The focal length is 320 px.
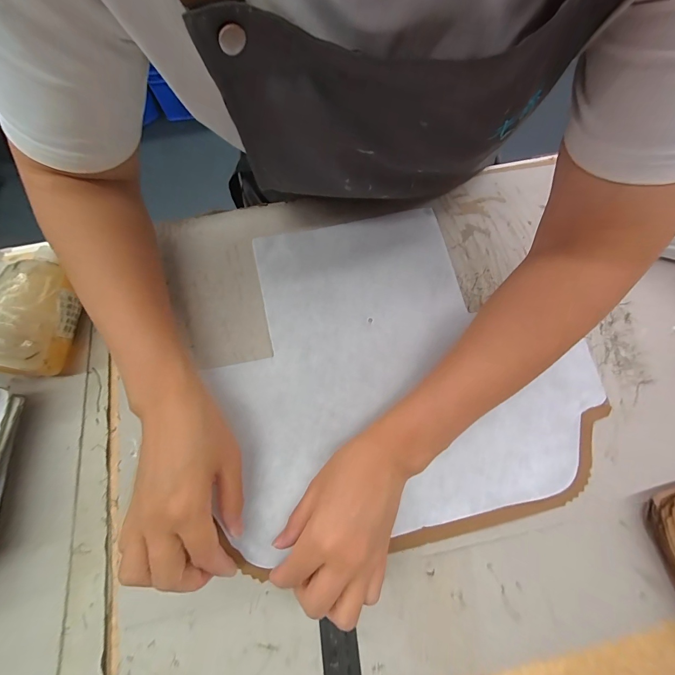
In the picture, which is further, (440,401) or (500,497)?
(500,497)

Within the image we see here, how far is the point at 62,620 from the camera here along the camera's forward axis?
0.858 ft

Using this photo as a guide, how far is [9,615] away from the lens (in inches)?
10.21

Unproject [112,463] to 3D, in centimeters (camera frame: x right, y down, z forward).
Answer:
(-19.9, 11.1, 29.2)

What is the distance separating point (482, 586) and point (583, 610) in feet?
0.27

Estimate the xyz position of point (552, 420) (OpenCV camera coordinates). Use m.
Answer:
(0.203, 0.078, 0.302)

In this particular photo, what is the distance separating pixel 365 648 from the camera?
0.26 metres

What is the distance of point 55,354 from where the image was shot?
284 mm

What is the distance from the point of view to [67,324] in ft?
0.96

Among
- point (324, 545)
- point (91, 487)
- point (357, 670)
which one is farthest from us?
point (91, 487)

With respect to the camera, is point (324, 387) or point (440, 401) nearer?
point (440, 401)

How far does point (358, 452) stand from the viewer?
24.5 cm

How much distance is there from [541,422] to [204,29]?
0.38 metres

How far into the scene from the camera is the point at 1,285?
0.895 feet

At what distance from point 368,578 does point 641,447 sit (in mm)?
279

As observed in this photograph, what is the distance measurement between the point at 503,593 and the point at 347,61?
402 millimetres

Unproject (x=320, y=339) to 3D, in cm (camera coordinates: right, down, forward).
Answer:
(-1.7, 0.1, 32.5)

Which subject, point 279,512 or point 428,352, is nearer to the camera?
point 279,512

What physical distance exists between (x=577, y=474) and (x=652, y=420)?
0.10 m

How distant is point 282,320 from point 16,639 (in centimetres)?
31.8

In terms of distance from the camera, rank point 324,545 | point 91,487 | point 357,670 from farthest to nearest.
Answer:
point 91,487 → point 357,670 → point 324,545

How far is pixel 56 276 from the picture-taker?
11.33 inches

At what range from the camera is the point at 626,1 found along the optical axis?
15.0 centimetres
